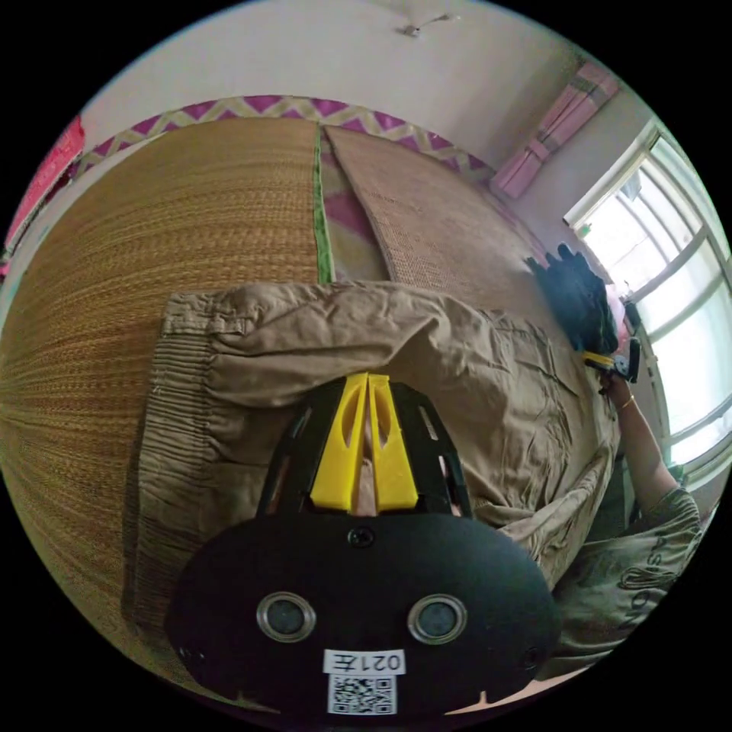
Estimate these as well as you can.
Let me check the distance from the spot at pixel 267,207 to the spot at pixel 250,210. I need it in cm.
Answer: 2.8 centimeters
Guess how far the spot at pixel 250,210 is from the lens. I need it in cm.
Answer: 23.8 centimeters
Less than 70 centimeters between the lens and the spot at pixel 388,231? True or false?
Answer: true
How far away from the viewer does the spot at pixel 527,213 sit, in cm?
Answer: 122.0 centimeters
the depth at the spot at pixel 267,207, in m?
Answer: 0.252 meters
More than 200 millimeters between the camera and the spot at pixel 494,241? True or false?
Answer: true
